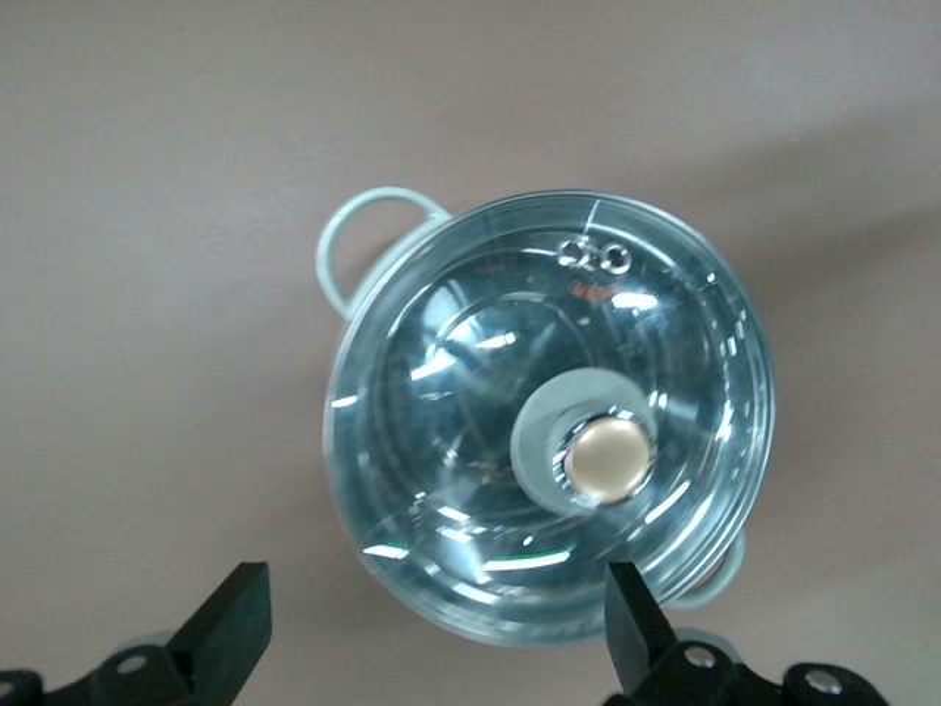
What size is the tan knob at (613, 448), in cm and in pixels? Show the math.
True size ≈ 3.7 cm
Opposite edges: (589, 498), (627, 420)
Size in pixels = √((627 − 589)² + (498 − 420)²) = 87 px
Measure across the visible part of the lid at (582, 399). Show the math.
True size ≈ 23.8 cm
Opposite edges: (343, 514), (754, 317)
Size in pixels = √((754 − 343)² + (514 − 317)²) = 456 px
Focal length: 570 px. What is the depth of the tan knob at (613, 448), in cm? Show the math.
Distance = focal length × true size ÷ size in pixels = 570 × 3.7 ÷ 87 = 24.2 cm
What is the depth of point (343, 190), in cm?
38.5
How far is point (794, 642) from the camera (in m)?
0.51
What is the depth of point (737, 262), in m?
0.45
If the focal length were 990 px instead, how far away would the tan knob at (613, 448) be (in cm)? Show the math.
Distance = focal length × true size ÷ size in pixels = 990 × 3.7 ÷ 87 = 42.1 cm
